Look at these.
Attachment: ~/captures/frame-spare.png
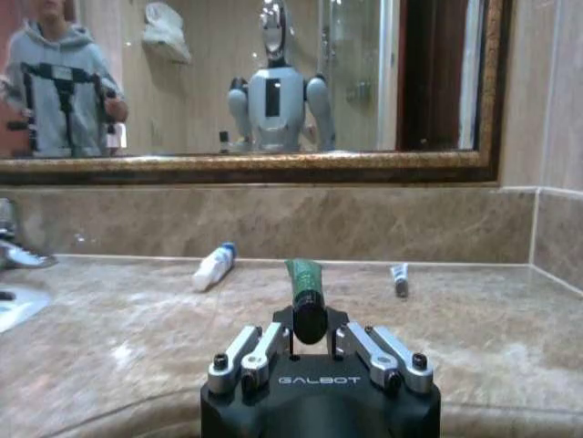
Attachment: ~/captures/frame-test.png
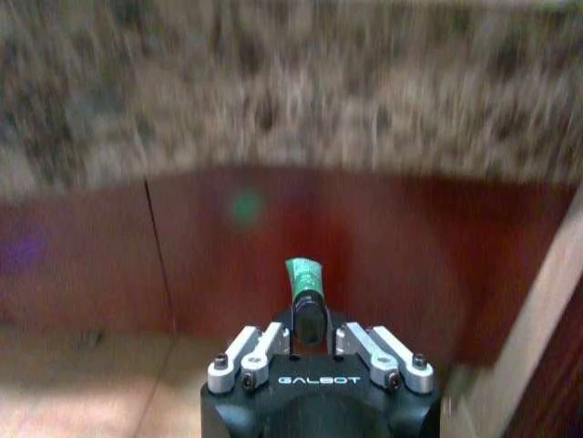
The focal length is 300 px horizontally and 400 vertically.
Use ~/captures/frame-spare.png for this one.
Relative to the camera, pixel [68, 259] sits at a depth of 70.4 centimeters.
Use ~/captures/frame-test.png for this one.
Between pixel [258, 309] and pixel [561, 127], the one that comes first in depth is pixel [561, 127].
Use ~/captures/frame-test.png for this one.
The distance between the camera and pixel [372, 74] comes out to 39.5 centimeters.
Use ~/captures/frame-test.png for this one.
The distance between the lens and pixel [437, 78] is 39.3 centimeters.
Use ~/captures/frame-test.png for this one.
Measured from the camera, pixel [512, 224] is 51.3 centimeters away.
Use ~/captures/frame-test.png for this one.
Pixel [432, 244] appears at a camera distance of 54.4 centimeters.
